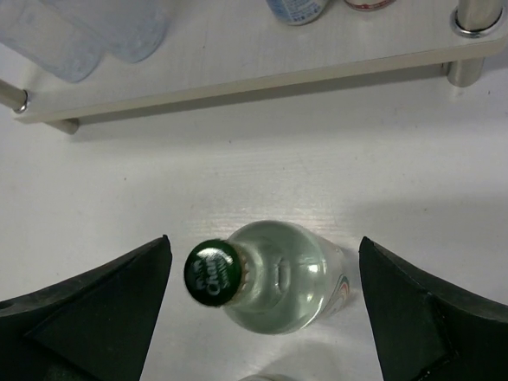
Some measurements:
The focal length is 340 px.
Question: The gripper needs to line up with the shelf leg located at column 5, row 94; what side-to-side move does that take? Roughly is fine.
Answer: left 29 cm

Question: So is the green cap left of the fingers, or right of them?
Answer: left

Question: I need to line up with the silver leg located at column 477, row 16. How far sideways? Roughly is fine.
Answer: right 13 cm

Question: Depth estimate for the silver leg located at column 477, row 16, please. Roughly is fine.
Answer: 21 cm

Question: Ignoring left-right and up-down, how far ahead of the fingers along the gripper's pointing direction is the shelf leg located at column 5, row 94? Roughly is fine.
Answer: 25 cm

